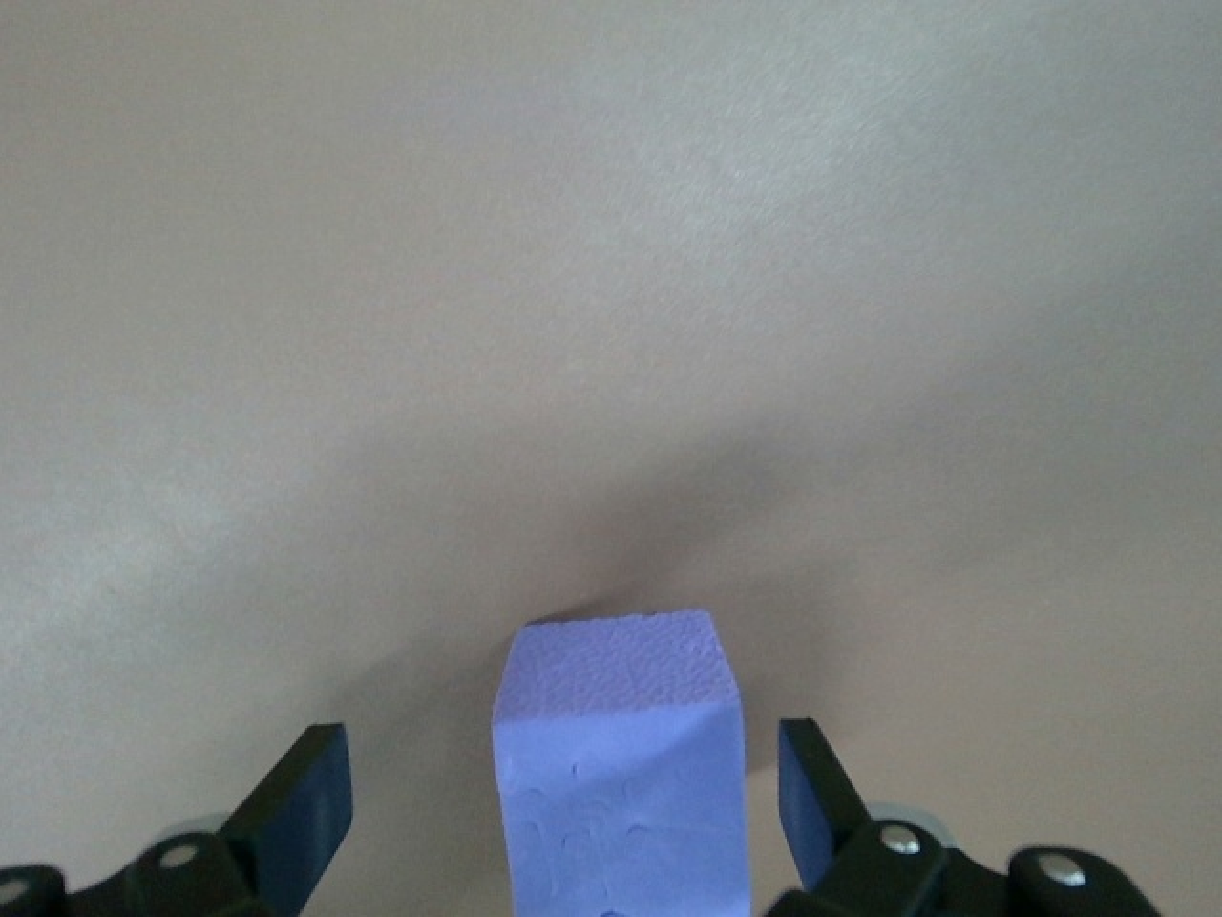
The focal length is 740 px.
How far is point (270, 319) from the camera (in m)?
0.21
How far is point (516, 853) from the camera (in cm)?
17.0
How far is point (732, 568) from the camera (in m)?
0.23
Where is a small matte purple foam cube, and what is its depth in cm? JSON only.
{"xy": [617, 721], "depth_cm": 16.5}
